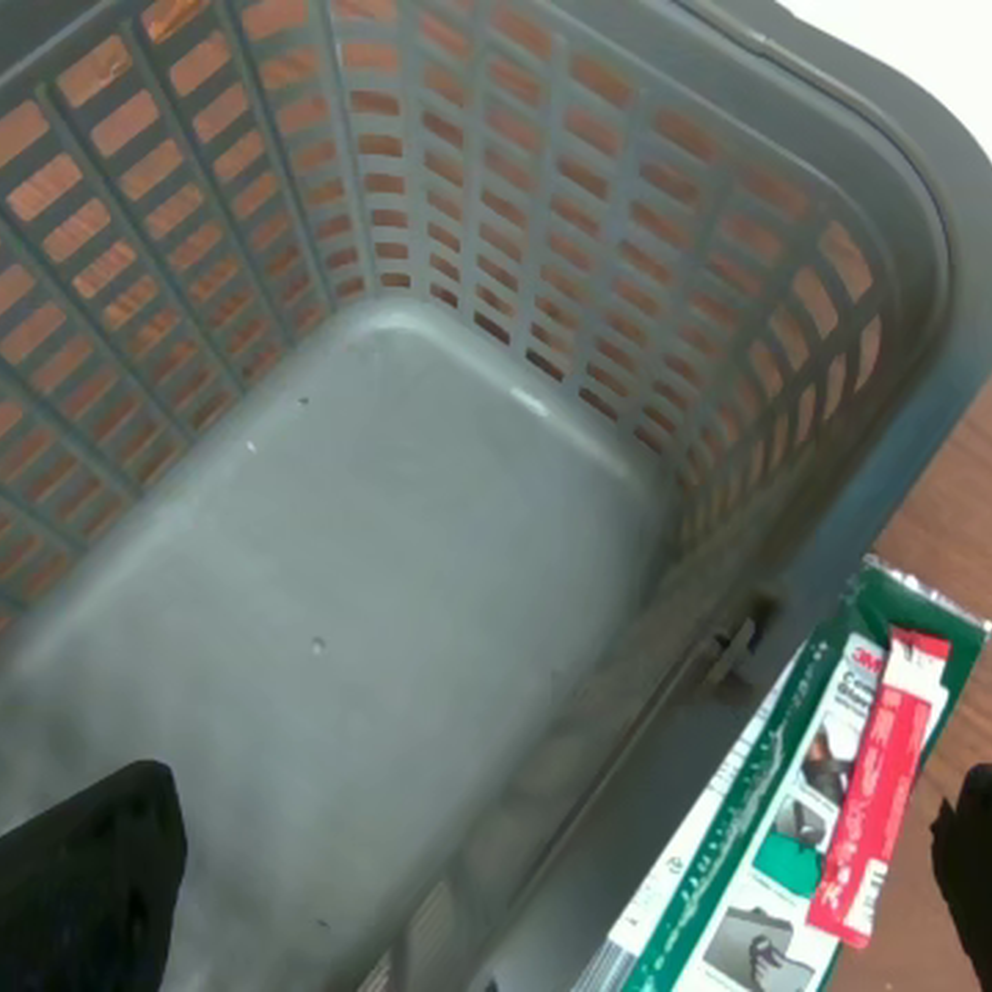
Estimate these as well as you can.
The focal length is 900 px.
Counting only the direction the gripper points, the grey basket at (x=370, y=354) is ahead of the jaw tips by forty-one centimetres.
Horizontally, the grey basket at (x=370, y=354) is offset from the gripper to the left.
